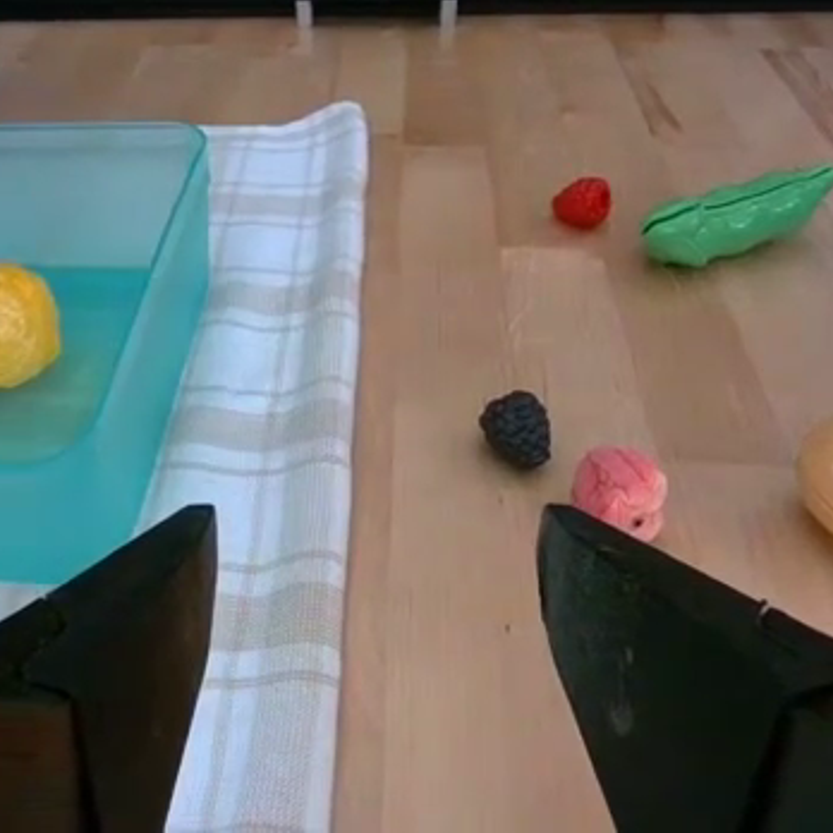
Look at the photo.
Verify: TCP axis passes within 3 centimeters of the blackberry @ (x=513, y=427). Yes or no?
No
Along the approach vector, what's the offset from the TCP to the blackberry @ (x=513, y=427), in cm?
Approximately 14.9 centimeters
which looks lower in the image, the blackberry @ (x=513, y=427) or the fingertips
The fingertips
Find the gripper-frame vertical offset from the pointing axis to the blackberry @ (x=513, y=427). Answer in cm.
Down by 4.0 centimeters
